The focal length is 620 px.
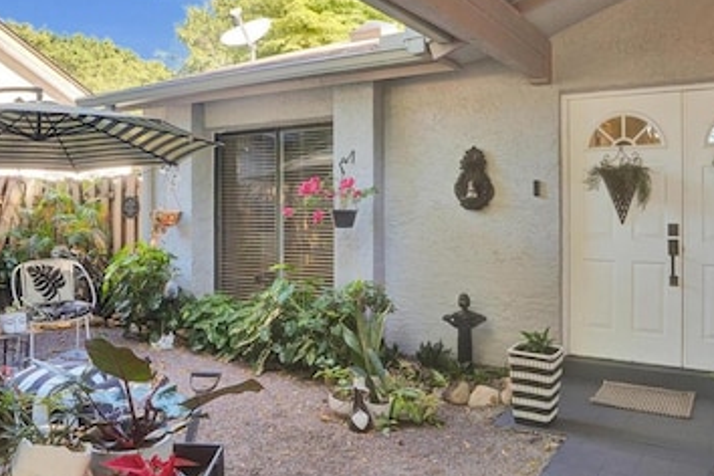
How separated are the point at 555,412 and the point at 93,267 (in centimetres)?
570

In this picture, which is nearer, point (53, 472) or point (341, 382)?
point (53, 472)

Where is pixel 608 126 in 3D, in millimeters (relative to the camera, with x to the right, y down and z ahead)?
(2070, -931, 5149)

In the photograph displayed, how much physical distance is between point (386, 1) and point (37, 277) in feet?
17.2

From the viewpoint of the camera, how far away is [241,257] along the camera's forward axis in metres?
7.18

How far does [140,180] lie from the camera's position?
787 centimetres

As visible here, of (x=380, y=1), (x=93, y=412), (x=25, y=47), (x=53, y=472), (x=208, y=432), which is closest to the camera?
(x=53, y=472)

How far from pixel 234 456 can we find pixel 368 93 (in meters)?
3.53

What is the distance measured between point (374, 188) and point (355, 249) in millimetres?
630

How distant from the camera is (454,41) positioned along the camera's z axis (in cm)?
414

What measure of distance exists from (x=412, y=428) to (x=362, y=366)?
76 cm

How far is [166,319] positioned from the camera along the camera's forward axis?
6.98 metres

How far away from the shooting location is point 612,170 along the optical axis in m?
5.04

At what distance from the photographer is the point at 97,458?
5.59ft

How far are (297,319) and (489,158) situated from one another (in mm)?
2265

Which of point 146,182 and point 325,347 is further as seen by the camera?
point 146,182

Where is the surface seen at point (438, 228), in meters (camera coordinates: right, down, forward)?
(0.76, -0.09, 5.83)

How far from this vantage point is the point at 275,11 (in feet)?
47.9

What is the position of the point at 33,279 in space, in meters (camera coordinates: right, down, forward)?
(-3.47, 0.44, 6.58)

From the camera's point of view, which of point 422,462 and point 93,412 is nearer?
point 93,412

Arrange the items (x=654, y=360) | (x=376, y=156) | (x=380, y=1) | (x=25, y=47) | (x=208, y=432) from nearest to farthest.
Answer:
1. (x=380, y=1)
2. (x=208, y=432)
3. (x=654, y=360)
4. (x=376, y=156)
5. (x=25, y=47)

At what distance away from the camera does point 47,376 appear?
135 inches

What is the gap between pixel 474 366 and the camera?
18.3 ft
